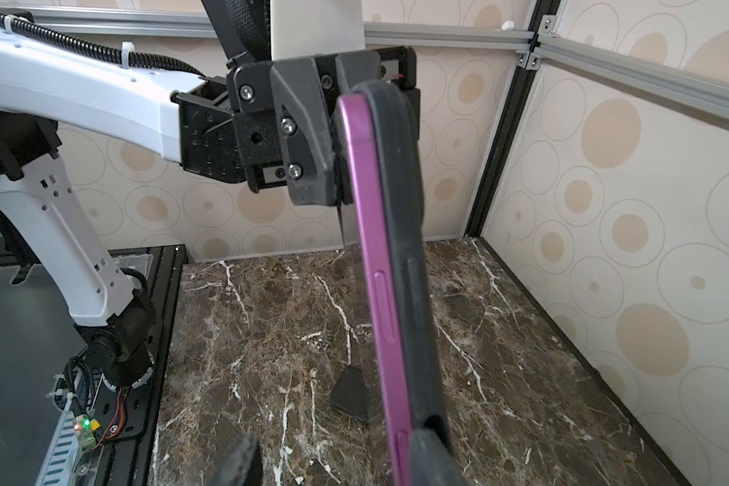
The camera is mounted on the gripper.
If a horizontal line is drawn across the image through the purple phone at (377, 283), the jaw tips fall below it.
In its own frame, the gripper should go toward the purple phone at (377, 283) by 12 millimetres right and 36 millimetres up.
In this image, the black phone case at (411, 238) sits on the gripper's right.
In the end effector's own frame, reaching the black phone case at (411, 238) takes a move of 21 millimetres right, 48 millimetres up and 21 millimetres forward.
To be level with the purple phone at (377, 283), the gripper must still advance 19 millimetres.
